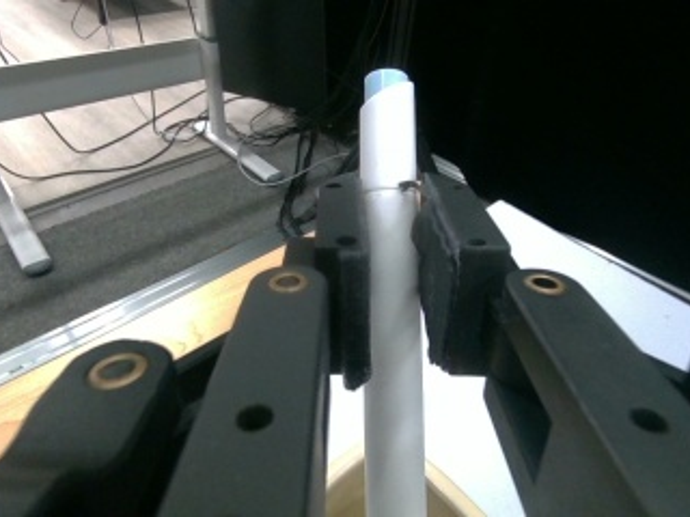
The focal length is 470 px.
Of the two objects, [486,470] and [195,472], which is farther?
[486,470]

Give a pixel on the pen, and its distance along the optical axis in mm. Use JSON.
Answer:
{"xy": [391, 332], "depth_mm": 104}

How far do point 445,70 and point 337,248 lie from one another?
1.310 m

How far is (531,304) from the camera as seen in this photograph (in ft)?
0.239

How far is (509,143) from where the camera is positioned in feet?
3.912

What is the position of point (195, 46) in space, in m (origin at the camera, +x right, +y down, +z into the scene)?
(-0.483, -0.686, 1.518)

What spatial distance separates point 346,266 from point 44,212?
5.283ft

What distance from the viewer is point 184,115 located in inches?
76.24

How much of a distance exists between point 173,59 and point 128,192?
1.478 ft

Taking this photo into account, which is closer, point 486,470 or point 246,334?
point 246,334

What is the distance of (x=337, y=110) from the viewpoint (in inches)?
66.47

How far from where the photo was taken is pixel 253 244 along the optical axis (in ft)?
4.553

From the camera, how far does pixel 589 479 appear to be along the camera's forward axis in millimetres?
53

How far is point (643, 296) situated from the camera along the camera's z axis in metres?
0.400

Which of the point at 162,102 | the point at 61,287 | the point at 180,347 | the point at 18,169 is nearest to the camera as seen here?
the point at 180,347

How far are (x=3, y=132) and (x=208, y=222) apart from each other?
92.2 cm

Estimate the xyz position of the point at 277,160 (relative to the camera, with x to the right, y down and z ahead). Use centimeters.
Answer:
(-24.9, -36.2, 173.6)

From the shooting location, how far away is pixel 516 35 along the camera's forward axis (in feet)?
3.524
